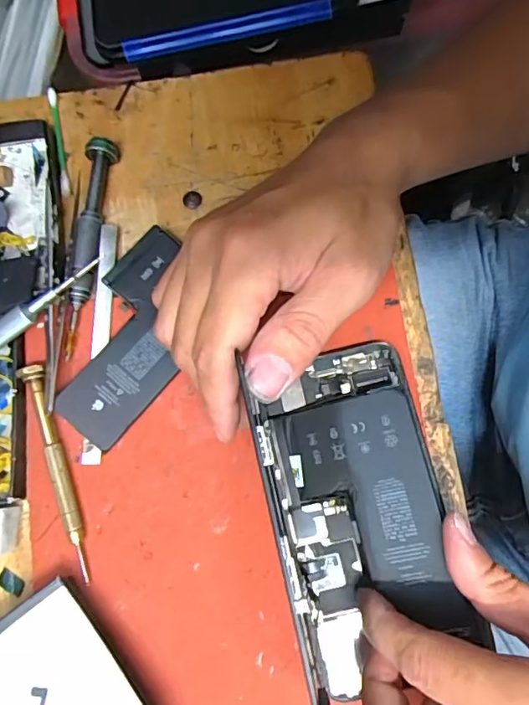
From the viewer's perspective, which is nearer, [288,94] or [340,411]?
[340,411]

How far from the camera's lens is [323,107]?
1.006 feet

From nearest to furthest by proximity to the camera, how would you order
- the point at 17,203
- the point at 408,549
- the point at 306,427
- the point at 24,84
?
the point at 408,549
the point at 306,427
the point at 17,203
the point at 24,84

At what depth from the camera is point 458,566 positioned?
21.8 centimetres

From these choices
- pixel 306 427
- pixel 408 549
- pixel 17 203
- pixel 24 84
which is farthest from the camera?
pixel 24 84

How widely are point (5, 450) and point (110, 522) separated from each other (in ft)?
0.218

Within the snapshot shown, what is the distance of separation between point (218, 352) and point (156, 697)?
0.544ft

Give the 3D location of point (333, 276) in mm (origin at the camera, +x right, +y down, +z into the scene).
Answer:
(27, -30, 203)

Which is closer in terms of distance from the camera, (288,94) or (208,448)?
(208,448)

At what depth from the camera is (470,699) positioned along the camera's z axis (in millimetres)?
177

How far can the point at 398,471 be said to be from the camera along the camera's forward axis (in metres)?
0.239

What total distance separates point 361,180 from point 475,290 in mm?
225

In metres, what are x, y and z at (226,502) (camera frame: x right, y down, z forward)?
(-0.019, 0.075, 0.258)

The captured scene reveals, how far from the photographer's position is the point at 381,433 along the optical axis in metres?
0.245

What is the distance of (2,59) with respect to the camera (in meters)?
0.409

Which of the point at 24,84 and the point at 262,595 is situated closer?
the point at 262,595

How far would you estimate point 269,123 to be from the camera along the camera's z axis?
30.5 cm

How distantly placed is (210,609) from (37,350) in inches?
6.30

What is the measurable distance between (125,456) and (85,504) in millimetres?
30

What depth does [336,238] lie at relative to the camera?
20.6 centimetres

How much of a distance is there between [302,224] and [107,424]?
0.461 feet

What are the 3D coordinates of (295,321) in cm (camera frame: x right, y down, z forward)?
(1.2, -1.2, 20.0)

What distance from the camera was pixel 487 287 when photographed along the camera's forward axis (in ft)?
1.335
